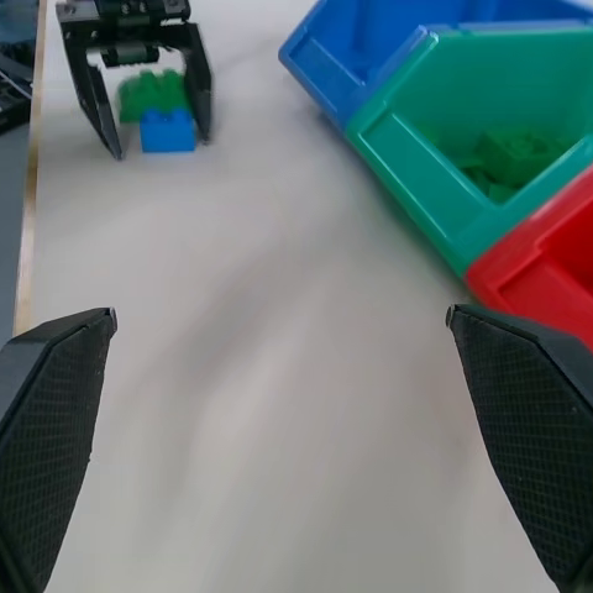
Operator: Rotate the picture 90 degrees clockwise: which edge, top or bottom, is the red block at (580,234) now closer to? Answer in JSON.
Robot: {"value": "bottom"}
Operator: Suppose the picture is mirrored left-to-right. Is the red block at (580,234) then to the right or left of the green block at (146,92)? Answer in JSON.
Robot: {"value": "left"}
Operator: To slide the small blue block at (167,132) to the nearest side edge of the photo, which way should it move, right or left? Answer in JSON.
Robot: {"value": "left"}
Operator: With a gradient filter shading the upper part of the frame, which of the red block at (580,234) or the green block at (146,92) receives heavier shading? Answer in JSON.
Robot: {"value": "the green block"}
